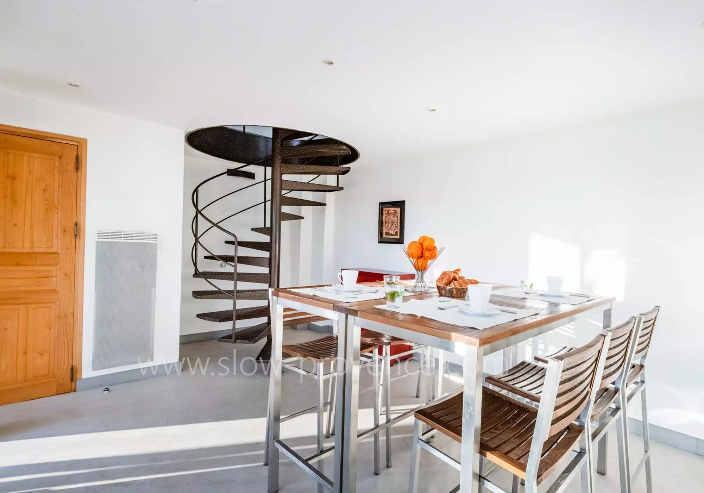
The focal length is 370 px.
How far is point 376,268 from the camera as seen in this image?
4.77m

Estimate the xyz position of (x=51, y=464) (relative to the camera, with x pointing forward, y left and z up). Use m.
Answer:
(2.15, 1.75, -1.27)

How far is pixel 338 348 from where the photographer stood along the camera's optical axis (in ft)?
4.99

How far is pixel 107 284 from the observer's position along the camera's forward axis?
334cm

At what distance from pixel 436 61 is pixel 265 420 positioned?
2.72 m

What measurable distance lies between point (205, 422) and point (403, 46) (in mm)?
2823

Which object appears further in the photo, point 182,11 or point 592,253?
point 592,253

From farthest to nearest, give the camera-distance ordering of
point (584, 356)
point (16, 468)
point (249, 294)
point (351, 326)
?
point (249, 294) → point (16, 468) → point (351, 326) → point (584, 356)

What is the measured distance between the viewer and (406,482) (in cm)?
210

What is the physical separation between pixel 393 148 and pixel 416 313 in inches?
119

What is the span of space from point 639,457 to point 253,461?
2.51 meters

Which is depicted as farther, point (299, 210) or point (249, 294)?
point (299, 210)

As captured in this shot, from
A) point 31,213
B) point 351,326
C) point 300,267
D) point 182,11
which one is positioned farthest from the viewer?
point 300,267

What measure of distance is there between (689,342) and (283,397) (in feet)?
10.1

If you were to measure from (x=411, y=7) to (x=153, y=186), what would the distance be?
2.96 m

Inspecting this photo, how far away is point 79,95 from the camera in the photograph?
9.52 feet

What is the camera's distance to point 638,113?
112 inches

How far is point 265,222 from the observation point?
5.12 meters

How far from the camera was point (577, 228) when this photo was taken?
3.14 m

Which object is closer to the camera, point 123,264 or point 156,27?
point 156,27

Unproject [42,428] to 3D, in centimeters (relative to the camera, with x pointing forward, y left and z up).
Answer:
(256, 215, -126)

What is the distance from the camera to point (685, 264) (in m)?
2.62

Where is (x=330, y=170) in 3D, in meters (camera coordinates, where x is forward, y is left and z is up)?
(4.16, 0.24, 0.86)
